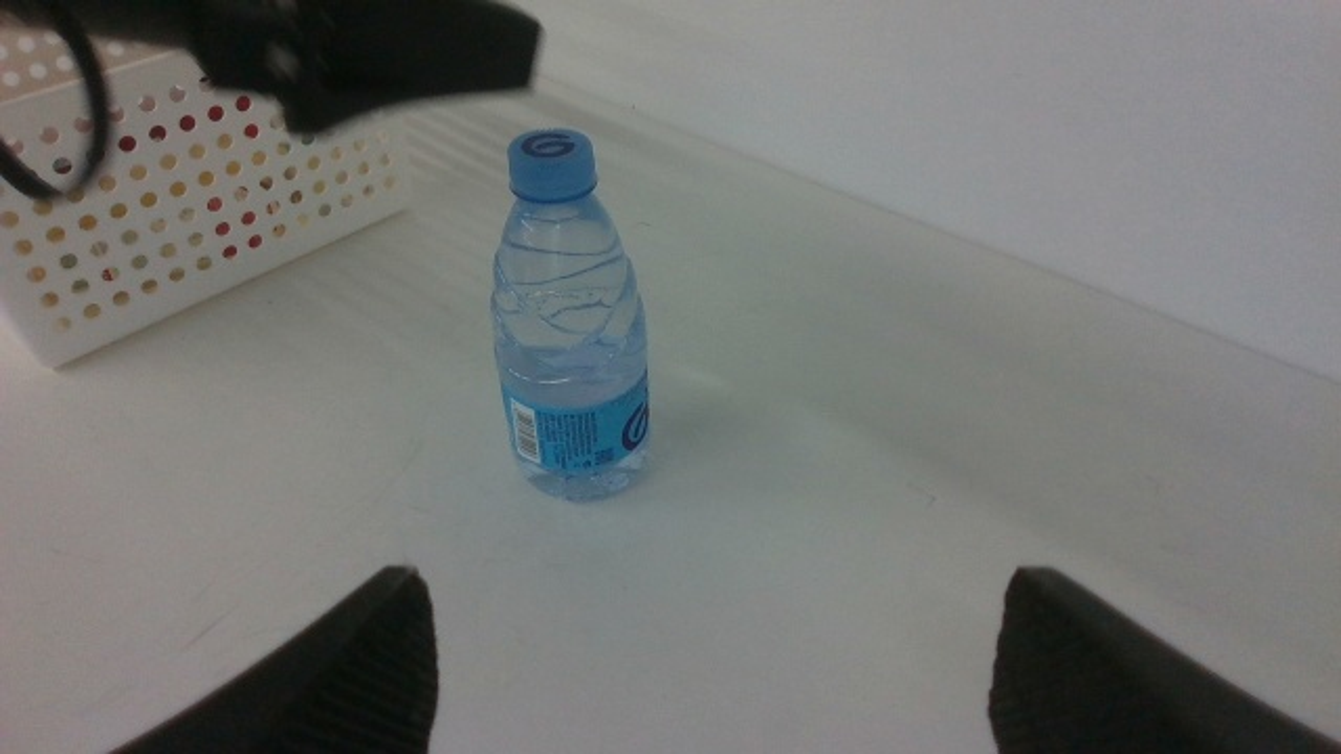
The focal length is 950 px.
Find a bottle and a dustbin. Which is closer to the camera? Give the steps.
Bottle: at (570, 344), depth ≈ 37.7 cm
Dustbin: at (189, 200), depth ≈ 51.4 cm
Depths: 37.7 < 51.4
Closer: bottle
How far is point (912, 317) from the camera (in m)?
0.551
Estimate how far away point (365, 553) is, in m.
0.419
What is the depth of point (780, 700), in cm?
36.2
